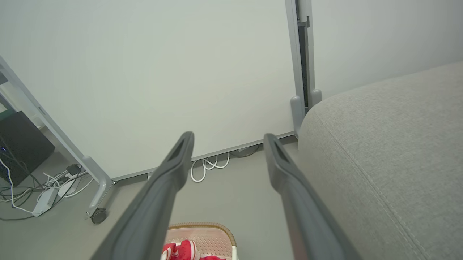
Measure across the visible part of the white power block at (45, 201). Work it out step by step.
Physical size ≈ 16.1 cm
Edge pixels: (39, 215), (52, 188)
Size in pixels = √((52 − 39)² + (215 − 188)²) = 30 px
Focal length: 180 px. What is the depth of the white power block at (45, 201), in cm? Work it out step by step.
Distance = focal length × physical size ÷ size in pixels = 180 × 16.1 ÷ 30 = 96.6 cm
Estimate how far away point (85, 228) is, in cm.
75.2
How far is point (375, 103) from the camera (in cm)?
32.1
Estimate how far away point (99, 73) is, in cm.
60.0
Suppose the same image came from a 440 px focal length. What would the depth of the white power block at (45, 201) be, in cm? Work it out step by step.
Distance = focal length × physical size ÷ size in pixels = 440 × 16.1 ÷ 30 = 236.1 cm
